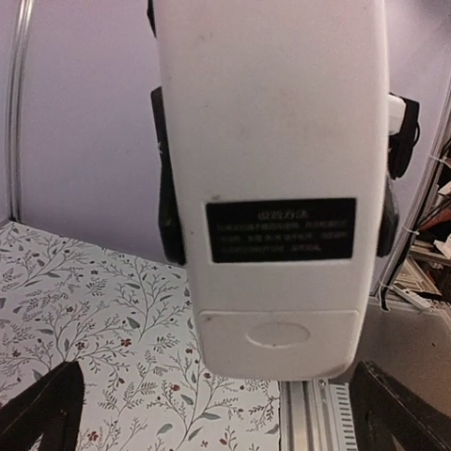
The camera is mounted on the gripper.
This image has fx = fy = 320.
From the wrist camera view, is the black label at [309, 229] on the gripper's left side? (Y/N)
N.
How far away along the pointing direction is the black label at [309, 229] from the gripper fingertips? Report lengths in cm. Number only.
0.7
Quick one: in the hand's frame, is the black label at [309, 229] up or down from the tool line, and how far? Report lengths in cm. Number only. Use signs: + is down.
-5.2
